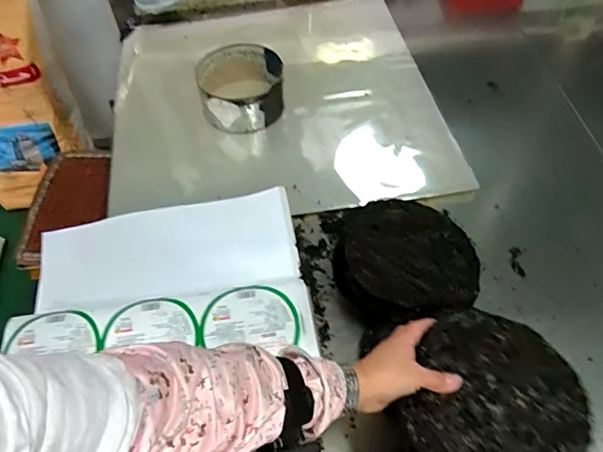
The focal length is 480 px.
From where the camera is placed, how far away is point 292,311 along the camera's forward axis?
0.780 meters

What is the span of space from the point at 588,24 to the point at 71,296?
1750mm

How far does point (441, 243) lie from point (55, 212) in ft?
3.111

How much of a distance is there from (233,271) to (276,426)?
52.0cm

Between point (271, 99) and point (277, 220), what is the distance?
0.883 ft

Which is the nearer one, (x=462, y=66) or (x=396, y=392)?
(x=396, y=392)

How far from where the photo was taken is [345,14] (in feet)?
4.636

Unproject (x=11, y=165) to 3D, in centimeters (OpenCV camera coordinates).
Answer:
(-96.9, -20.2, 155.2)

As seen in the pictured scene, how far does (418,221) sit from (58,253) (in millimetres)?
690

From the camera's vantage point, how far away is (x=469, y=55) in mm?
1626

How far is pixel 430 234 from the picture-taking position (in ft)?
2.697

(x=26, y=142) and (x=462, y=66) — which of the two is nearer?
(x=26, y=142)

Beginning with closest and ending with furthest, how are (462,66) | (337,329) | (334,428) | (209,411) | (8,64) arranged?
(209,411) < (334,428) < (337,329) < (8,64) < (462,66)

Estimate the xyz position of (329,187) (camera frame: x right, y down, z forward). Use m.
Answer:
(0.054, -0.075, 0.954)

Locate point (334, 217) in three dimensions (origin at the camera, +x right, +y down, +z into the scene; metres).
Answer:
(0.065, -0.017, 0.962)

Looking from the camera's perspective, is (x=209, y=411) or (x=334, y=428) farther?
(x=334, y=428)

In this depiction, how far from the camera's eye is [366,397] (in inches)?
20.53

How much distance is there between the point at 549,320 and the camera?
0.831 m

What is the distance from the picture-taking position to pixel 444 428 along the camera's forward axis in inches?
21.70

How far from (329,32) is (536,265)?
3.119 ft

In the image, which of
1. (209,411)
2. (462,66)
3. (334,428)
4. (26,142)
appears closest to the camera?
(209,411)

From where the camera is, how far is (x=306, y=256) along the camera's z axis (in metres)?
0.896

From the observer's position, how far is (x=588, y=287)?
2.816 feet
